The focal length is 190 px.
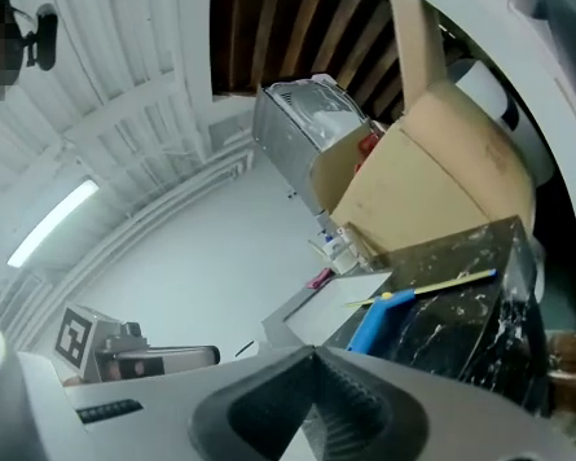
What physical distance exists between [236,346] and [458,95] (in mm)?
2884

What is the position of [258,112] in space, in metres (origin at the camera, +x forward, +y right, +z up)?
(1.237, -0.212, 0.799)

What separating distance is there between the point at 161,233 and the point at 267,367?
298.9 cm

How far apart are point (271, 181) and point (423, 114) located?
288.6 cm

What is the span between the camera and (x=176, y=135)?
1999 mm

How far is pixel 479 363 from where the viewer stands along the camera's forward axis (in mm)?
119

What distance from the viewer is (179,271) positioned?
2.389 m

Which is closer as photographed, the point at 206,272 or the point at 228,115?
the point at 228,115

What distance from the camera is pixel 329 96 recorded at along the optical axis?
45.48 inches

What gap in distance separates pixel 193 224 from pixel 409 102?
2.796 m

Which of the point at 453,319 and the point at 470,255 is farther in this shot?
the point at 470,255

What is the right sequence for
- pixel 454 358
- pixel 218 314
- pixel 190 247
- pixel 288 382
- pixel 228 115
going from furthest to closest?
pixel 190 247, pixel 218 314, pixel 228 115, pixel 454 358, pixel 288 382

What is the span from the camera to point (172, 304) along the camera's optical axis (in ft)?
7.322

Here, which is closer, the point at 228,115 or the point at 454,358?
the point at 454,358

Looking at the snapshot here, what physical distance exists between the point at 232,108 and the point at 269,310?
2.430 meters

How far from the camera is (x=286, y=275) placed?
2652 mm

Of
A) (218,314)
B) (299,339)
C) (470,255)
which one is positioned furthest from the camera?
(218,314)

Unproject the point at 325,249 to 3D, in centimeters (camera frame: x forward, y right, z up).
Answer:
(78.4, 15.3, -7.6)

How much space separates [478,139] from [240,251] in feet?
8.566

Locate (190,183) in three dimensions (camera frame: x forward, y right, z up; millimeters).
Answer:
(2363, -1222, 606)

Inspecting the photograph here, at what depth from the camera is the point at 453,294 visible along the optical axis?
0.215m

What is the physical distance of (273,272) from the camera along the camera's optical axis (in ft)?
8.622

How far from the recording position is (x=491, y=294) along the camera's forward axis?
0.522 feet
